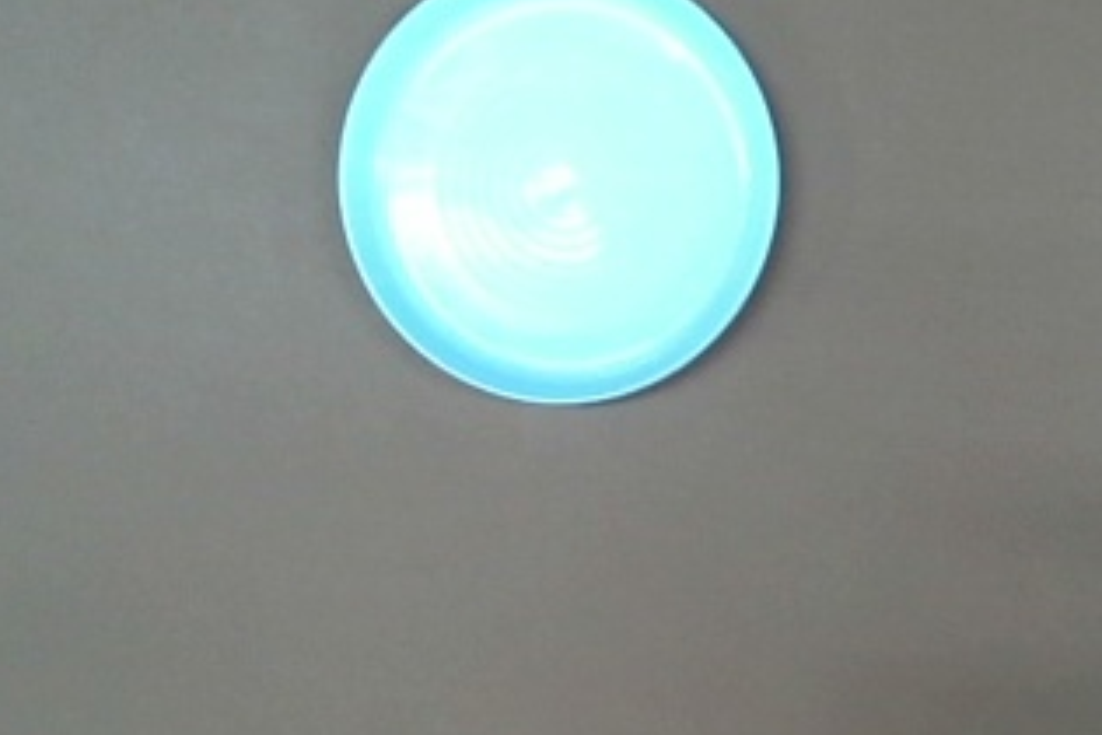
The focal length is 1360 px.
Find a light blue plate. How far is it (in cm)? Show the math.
Pixel: (554, 180)
Edges: (341, 178), (778, 178)
Size in the image = 778 - 341 = 437 px
Actual size ≈ 18.4 cm
Distance from the camera = focal length * actual size / size in the image = 1360 * 18.4 / 437 = 57.3 cm
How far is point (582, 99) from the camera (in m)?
0.58
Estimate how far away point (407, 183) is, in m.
0.58
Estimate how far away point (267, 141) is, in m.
0.59
